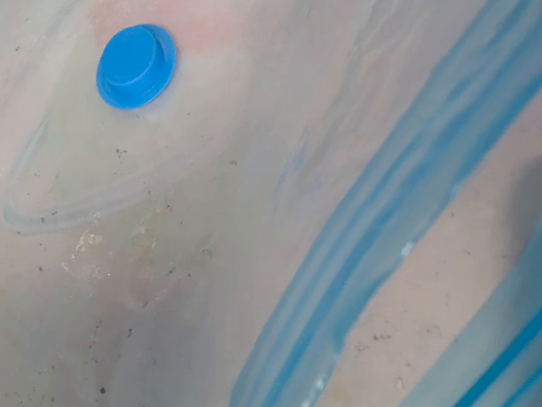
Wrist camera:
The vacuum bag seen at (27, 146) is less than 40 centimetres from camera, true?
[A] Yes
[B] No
[A]

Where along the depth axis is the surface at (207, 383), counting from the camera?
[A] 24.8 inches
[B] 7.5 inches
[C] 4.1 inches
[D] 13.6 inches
[B]

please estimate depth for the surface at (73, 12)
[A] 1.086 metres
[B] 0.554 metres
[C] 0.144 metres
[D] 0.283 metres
[D]

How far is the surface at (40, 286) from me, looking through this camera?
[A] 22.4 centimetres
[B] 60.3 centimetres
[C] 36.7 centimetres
[A]

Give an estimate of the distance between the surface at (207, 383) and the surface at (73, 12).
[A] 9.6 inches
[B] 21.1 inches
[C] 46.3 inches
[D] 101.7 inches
[A]

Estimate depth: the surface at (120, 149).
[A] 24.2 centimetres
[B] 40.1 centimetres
[A]

